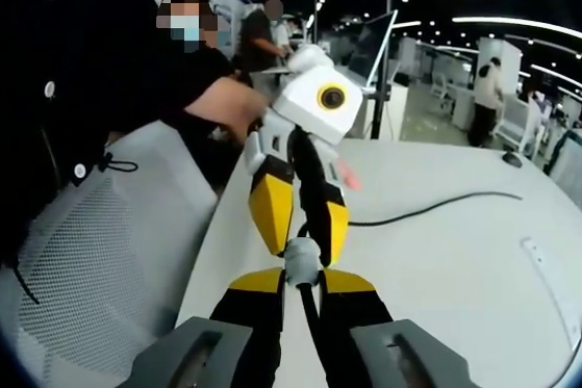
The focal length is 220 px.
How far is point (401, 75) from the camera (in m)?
4.534
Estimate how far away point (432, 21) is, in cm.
354.0
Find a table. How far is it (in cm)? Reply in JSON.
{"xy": [430, 258], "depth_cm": 25.7}
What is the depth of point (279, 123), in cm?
20.2
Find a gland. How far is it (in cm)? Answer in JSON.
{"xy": [302, 262], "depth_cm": 10.9}
